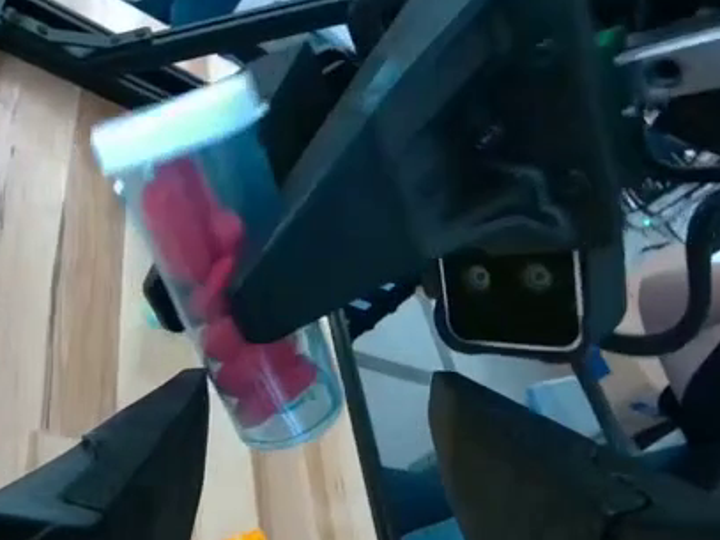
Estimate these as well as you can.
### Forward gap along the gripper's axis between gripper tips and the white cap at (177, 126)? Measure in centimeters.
~0.6 cm

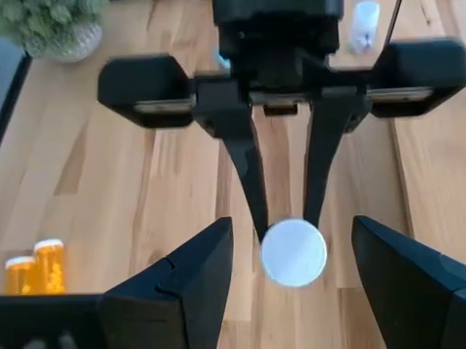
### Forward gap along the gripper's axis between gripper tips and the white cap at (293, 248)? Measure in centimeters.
~0.8 cm

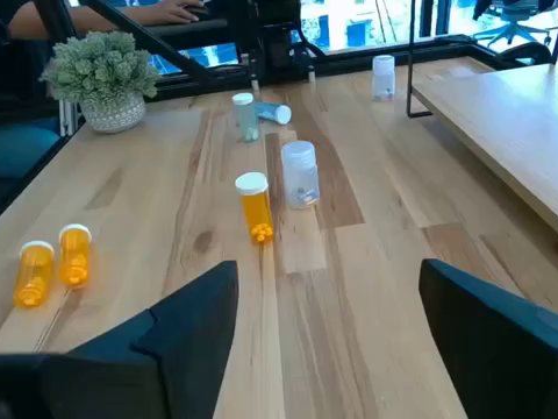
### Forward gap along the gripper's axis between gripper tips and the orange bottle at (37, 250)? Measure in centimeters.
~20.5 cm

